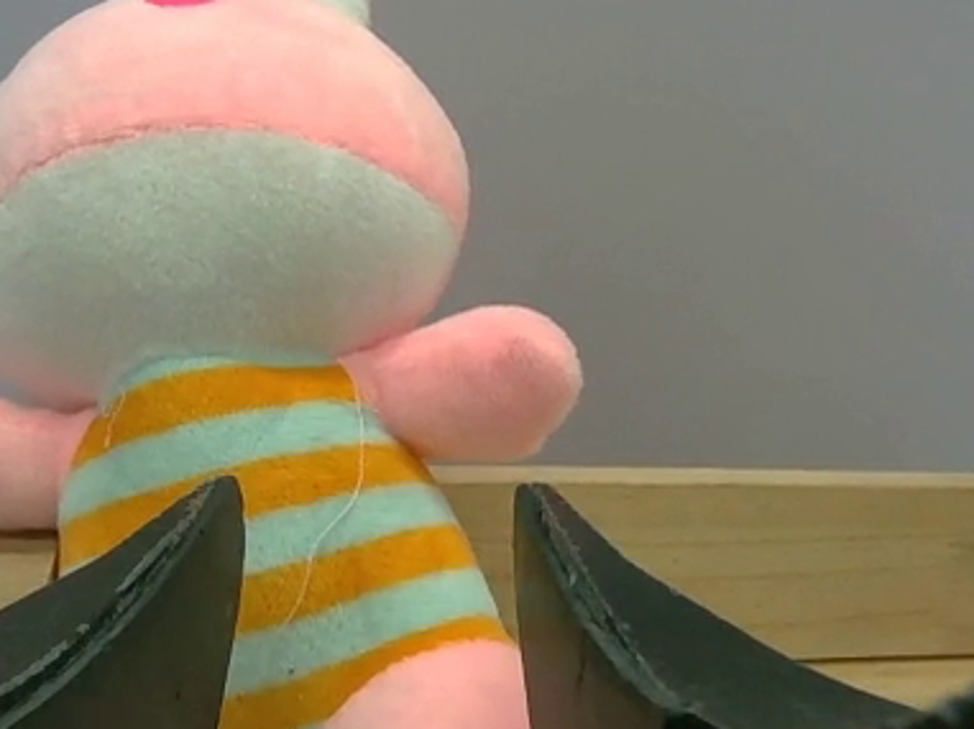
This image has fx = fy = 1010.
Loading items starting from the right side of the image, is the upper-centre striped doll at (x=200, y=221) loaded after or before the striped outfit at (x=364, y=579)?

after

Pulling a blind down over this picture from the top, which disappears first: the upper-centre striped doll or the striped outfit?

the upper-centre striped doll

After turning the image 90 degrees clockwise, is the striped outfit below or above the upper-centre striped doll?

below

